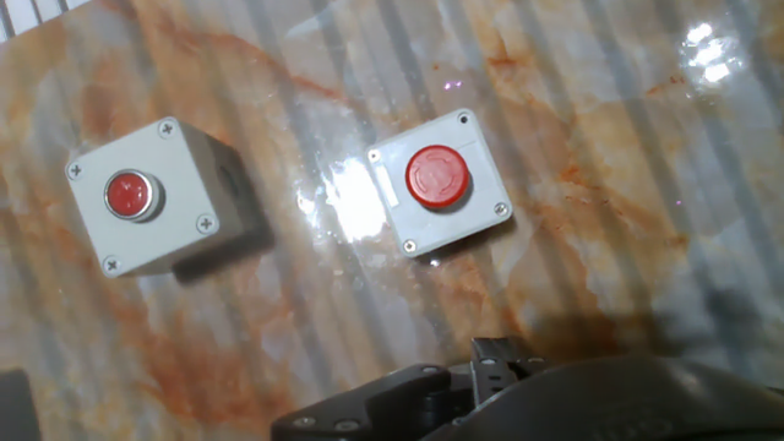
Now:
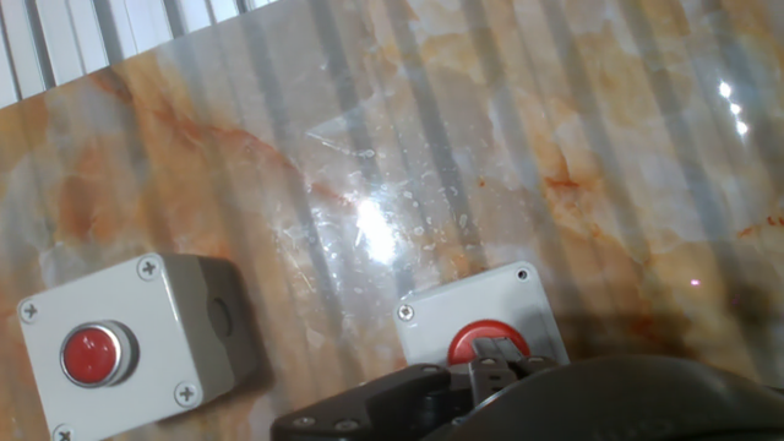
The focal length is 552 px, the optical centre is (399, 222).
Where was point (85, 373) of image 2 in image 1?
[125, 208]
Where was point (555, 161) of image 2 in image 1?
[495, 43]
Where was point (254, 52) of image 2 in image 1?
out of view
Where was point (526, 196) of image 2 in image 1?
[472, 75]
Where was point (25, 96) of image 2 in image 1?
[44, 19]
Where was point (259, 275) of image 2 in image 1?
[255, 155]
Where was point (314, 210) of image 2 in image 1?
[297, 99]
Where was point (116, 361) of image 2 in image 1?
[149, 199]
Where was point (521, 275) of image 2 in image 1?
[463, 119]
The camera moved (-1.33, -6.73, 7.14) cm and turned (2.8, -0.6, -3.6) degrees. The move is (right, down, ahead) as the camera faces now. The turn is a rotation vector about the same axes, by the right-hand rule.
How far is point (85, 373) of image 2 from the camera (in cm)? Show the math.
In image 1: (125, 208)
Lens distortion: small
With the camera's turn undone = (125, 208) rotated by (-2.8, 0.6, 3.6) degrees = (133, 218)
Shift in y = 218 - 373 = -155 px
Pixels from centre = 218 - 222 = -4 px
Depth = (focal length × move down - pixels from centre × move ahead) / shift = (552 × (-6.73) - (-4) × 7.14) / (-155) = (-3714.96 - (-28.56)) / (-155) = -3686.4 / (-155) = 23.8 cm
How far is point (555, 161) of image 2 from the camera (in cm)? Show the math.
In image 1: (495, 43)
Lens distortion: small
With the camera's turn undone = (495, 43) rotated by (-2.8, 0.6, 3.6) degrees = (510, 78)
Shift in y = 78 - 161 = -83 px
Pixels from centre = 78 - 222 = -144 px
Depth = (focal length × move down - pixels from centre × move ahead) / shift = (552 × (-6.73) - (-144) × 7.14) / (-83) = (-3714.96 - (-1028.16)) / (-83) = -2686.8 / (-83) = 32.4 cm
